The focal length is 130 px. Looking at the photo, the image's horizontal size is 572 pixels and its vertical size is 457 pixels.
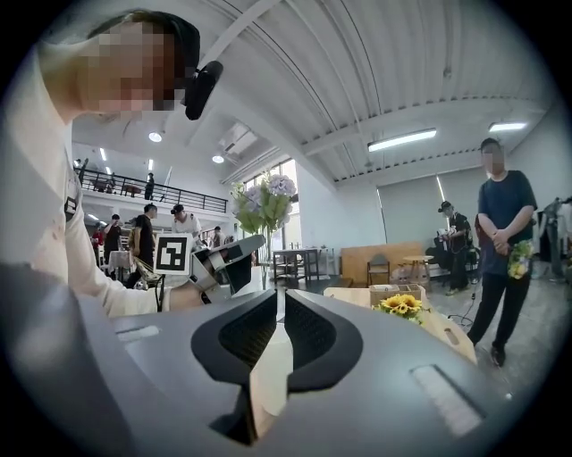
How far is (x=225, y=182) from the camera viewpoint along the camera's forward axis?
7200 millimetres

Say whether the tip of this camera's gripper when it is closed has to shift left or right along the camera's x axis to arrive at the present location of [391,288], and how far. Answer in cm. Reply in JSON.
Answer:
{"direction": "right", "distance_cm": 62.5}

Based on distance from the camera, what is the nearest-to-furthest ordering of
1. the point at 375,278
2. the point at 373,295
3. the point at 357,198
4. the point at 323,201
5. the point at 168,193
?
the point at 373,295 → the point at 375,278 → the point at 357,198 → the point at 323,201 → the point at 168,193

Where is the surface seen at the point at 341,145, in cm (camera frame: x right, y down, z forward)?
(106.9, -149.7, 220.9)

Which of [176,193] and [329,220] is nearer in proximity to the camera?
[329,220]

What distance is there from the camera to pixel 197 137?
16.048 ft

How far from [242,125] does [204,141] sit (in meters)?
2.485

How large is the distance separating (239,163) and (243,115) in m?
5.617

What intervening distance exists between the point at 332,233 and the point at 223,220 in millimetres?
5628

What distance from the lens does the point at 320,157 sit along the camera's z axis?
8.624 ft

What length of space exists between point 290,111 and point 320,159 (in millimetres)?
1353

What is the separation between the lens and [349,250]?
323.3cm

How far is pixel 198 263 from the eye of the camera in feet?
0.587

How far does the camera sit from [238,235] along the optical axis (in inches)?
259.34

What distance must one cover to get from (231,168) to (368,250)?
778.8 cm

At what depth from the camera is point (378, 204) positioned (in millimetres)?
3083

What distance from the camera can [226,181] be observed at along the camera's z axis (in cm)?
713.1

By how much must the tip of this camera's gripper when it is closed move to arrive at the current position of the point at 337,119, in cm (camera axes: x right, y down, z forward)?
(78.9, -162.6, 152.7)

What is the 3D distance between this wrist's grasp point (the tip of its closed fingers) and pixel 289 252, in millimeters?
2844

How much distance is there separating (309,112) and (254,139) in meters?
4.255

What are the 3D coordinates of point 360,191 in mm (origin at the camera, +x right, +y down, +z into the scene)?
(2086, -921, 3381)

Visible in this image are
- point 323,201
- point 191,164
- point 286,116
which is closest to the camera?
point 286,116

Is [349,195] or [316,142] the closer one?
[316,142]

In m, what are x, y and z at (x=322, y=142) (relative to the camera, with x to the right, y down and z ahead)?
(0.619, -1.365, 1.990)

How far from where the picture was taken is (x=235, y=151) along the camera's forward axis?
5559 millimetres

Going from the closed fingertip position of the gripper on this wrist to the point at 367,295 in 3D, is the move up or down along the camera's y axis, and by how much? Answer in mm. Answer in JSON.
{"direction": "down", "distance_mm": 450}
